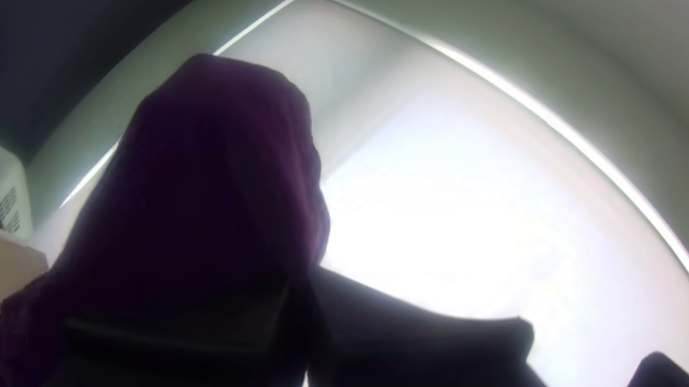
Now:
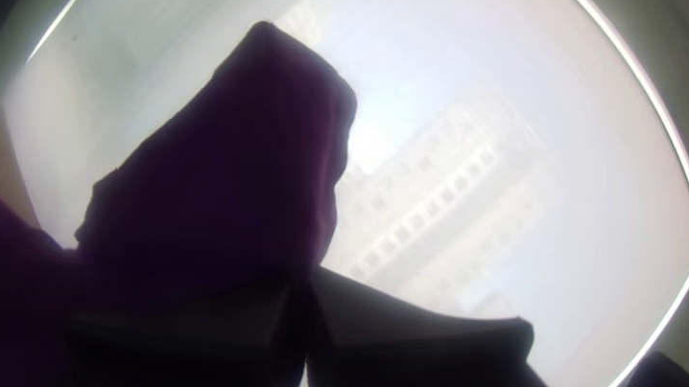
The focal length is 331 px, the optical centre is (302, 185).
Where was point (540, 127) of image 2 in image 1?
[543, 290]
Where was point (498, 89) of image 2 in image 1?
[504, 264]
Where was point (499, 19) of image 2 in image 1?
[505, 193]
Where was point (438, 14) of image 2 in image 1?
[449, 200]
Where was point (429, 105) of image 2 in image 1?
[442, 291]
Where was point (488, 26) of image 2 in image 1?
[495, 203]
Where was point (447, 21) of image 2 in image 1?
[458, 206]
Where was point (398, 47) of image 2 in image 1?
[414, 238]
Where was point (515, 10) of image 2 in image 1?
[520, 178]
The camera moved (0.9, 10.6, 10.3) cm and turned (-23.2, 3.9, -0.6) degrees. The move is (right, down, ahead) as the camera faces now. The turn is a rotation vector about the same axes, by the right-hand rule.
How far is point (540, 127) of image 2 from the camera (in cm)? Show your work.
Match in image 1: (543, 290)
Lens distortion: too large to triangulate
Estimated depth ≈ 51.5 cm
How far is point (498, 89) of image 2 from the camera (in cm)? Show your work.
Match in image 1: (504, 264)
Lens distortion: too large to triangulate
Estimated depth ≈ 53.6 cm
